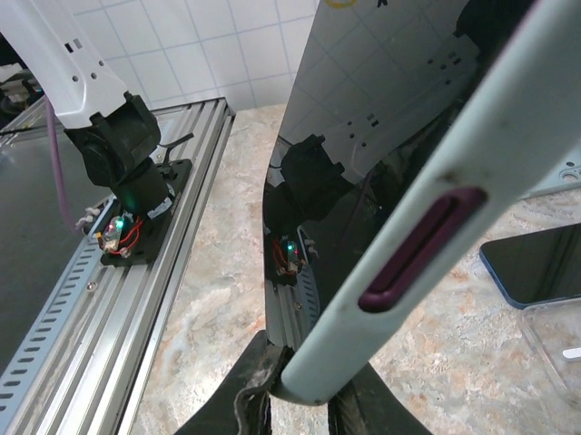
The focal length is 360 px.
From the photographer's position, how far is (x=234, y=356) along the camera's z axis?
30.8cm

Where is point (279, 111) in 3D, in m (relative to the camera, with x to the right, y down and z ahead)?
(-0.026, -0.186, 0.621)

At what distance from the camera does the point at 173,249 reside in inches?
16.68

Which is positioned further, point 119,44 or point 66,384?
point 119,44

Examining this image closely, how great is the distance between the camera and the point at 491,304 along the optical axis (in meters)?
0.297

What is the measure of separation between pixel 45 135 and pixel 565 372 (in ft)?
3.061

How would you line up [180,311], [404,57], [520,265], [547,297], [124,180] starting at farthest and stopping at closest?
1. [124,180]
2. [180,311]
3. [520,265]
4. [547,297]
5. [404,57]

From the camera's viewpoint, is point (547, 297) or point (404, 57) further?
point (547, 297)

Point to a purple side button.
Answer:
(422,249)

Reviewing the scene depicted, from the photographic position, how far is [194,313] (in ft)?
1.146

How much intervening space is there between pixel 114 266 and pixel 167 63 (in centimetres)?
42.2

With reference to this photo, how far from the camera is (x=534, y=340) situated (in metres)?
0.270

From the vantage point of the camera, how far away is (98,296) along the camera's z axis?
392 mm

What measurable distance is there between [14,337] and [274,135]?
16.37 inches

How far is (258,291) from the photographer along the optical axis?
0.353 metres

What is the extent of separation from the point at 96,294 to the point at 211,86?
0.456 meters

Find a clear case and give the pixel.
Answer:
(554, 335)

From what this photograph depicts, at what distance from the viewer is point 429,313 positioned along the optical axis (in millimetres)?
302

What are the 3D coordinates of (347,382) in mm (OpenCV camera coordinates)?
(10, 31, 66)
